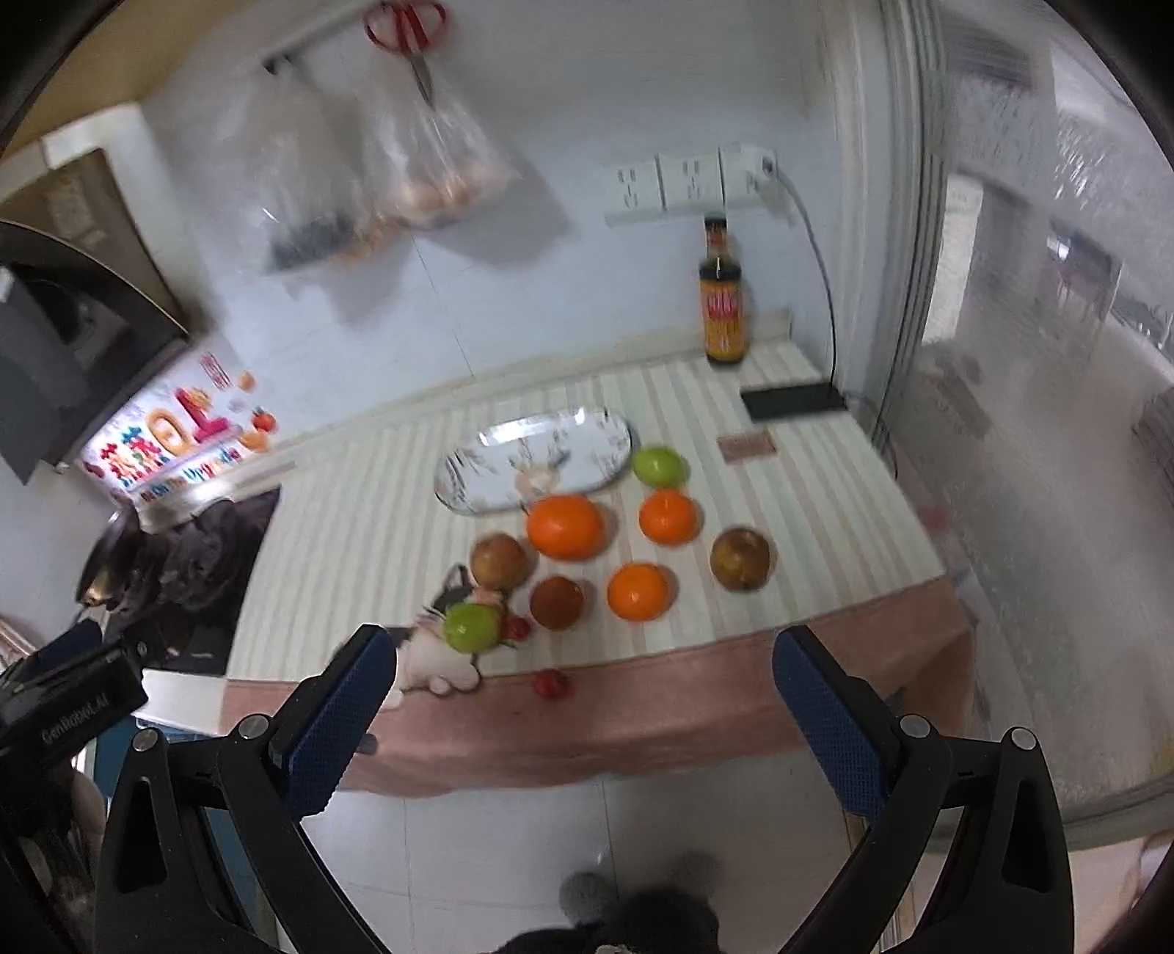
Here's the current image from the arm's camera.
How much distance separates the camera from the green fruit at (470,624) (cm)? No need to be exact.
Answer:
45 cm
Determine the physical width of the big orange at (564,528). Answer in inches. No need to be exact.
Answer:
3 in
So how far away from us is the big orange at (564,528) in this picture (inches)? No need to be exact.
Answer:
19 in
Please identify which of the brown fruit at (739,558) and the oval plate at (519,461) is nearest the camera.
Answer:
The brown fruit
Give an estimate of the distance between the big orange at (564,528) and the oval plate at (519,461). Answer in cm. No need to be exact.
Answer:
19 cm
